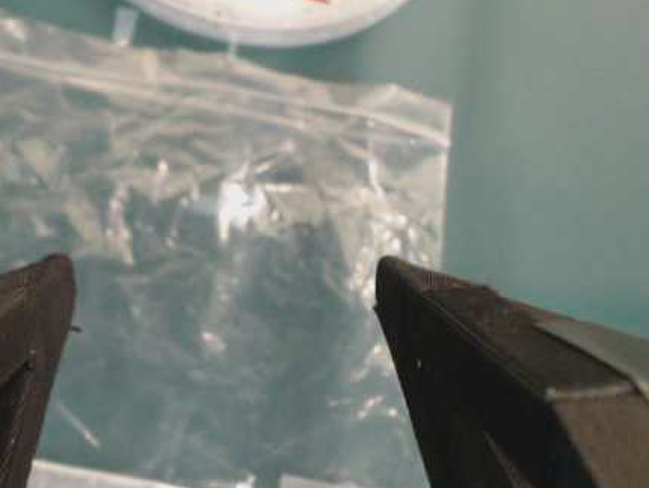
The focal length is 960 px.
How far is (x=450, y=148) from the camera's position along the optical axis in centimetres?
39.7

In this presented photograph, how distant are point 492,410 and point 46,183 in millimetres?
278

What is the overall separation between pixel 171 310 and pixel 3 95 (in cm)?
11.1

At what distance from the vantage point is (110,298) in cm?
33.5

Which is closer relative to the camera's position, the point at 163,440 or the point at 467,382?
the point at 467,382

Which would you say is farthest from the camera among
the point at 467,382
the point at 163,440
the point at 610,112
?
the point at 610,112

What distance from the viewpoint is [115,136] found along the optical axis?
0.367 metres

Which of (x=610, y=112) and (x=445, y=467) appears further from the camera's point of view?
(x=610, y=112)

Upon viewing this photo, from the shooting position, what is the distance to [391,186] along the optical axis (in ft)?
1.251

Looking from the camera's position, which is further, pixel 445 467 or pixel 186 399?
pixel 186 399

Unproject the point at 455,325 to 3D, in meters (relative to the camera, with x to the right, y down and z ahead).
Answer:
(0.016, 0.010, 0.117)

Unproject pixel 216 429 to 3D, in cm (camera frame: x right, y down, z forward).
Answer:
(-3.6, 6.2, 32.0)

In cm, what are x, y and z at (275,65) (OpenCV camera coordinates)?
(-2.0, -7.4, 39.9)

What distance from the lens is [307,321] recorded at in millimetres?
346

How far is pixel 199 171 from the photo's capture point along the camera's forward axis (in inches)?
14.44

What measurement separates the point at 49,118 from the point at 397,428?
0.175 meters

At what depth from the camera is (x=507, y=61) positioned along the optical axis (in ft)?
1.398

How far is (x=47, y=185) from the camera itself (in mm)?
351

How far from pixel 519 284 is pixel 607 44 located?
0.138 m

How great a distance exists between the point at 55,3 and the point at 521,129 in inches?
7.96

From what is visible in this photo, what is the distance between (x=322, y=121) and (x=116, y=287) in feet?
0.362

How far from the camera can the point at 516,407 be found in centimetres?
9.6

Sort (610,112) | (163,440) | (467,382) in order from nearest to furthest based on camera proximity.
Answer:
1. (467,382)
2. (163,440)
3. (610,112)
